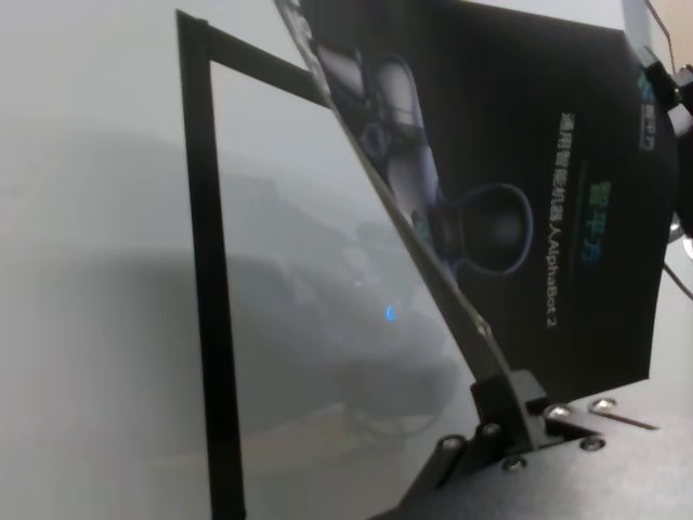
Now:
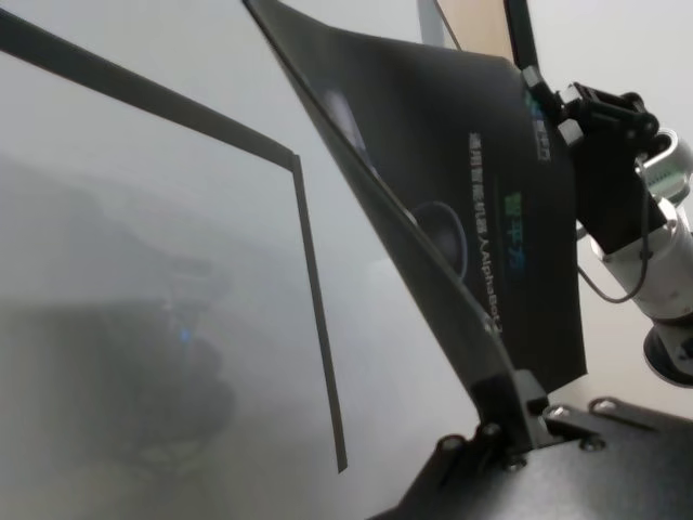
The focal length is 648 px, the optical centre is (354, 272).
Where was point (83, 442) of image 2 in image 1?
[355, 362]
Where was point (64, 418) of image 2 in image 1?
[344, 344]
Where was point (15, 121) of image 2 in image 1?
[316, 145]
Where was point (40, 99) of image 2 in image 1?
[329, 128]
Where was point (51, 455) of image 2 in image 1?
[338, 367]
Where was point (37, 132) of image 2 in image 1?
[327, 151]
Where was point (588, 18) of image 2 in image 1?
out of view
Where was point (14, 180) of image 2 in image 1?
[316, 185]
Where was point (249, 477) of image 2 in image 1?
[461, 410]
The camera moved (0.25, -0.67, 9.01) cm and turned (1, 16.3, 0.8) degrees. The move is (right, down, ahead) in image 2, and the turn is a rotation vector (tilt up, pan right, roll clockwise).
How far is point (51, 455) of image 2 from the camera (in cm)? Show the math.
Match in image 1: (338, 367)
Lens distortion: small
Corrected for the turn = (338, 367) rotated by (-1, -16.3, -0.8) degrees = (148, 385)
Disparity in x = 148 - 51 = 97 px
Pixels from centre = 148 - 354 = -206 px
Depth = (focal length * move right - pixels from centre * move ahead) / disparity = (648 * 0.25 - (-206) * 9.01) / 97 = (162 - (-1856.06)) / 97 = 2018.06 / 97 = 20.8 cm
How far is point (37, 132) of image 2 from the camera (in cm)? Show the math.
Match in image 1: (327, 151)
Lens distortion: small
Corrected for the turn = (327, 151) rotated by (-1, -16.3, -0.8) degrees = (133, 158)
Disparity in x = 133 - 37 = 96 px
Pixels from centre = 133 - 354 = -221 px
Depth = (focal length * move right - pixels from centre * move ahead) / disparity = (648 * 0.25 - (-221) * 9.01) / 96 = (162 - (-1991.21)) / 96 = 2153.21 / 96 = 22.4 cm
